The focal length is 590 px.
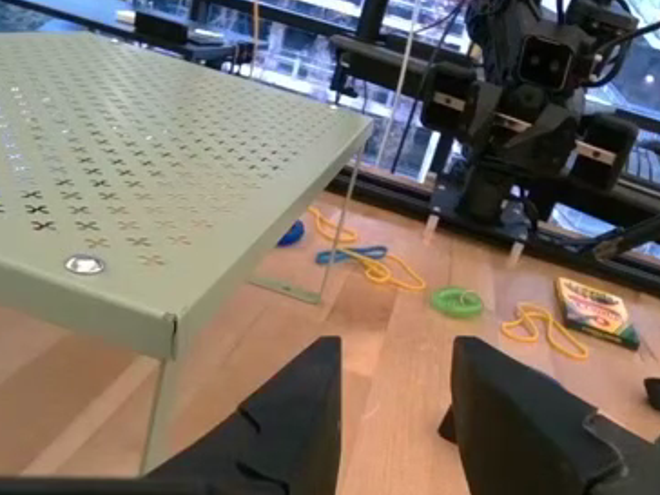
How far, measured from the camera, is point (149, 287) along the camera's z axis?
0.471ft

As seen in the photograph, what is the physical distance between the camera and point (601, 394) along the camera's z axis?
45.8 cm

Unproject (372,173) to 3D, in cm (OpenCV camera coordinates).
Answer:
(5.7, -9.9, 79.2)

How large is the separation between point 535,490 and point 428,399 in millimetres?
336

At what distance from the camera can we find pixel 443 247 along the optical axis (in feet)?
2.19

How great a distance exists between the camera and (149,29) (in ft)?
6.35

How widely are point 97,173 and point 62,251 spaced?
0.06 metres

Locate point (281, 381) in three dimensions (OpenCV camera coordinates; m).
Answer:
(-0.007, 0.019, 0.084)

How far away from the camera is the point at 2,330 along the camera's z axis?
347mm

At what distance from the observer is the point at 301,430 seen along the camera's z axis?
68 millimetres

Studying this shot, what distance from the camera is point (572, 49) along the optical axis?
1.631 ft

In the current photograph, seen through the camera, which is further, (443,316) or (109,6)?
(109,6)

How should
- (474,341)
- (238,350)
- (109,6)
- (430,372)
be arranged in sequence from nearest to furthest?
(474,341) < (238,350) < (430,372) < (109,6)

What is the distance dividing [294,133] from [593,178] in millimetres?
313

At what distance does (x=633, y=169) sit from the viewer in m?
0.96

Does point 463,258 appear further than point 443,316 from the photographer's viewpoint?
Yes

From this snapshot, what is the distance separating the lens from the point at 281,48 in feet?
11.11

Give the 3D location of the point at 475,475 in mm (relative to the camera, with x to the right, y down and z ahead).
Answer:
(23, 36, 90)

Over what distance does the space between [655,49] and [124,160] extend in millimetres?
3552

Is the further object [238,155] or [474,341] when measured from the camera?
[238,155]

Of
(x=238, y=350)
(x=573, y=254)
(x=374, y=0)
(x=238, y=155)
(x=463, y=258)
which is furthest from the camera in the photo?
(x=374, y=0)

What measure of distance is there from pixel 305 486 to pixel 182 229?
126 millimetres

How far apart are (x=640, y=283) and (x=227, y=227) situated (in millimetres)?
657
